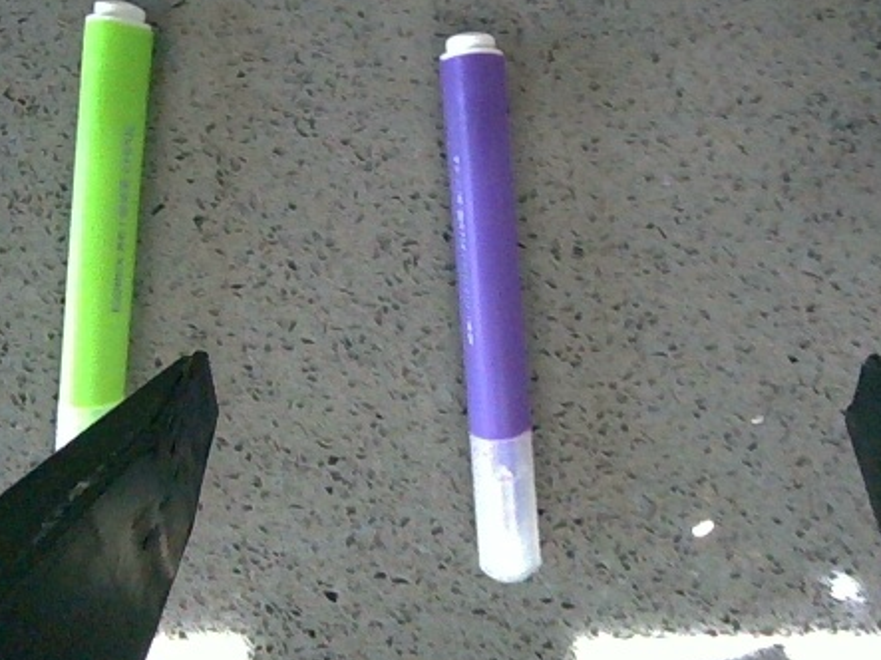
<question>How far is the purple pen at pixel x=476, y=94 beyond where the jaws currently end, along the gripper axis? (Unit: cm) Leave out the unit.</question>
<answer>10.3</answer>
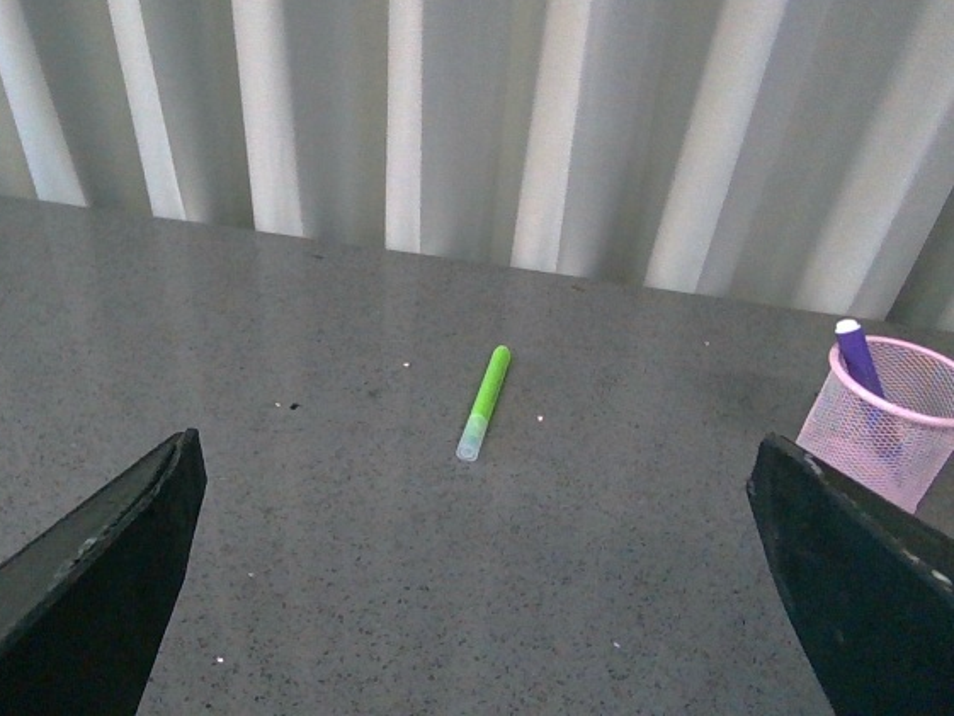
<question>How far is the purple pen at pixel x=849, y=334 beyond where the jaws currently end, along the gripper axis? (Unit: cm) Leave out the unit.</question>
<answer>29.6</answer>
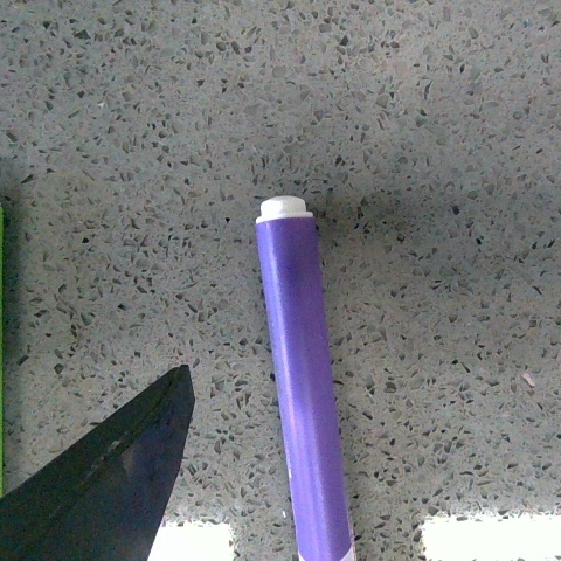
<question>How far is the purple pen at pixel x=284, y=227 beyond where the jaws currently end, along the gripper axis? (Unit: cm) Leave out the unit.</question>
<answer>3.5</answer>
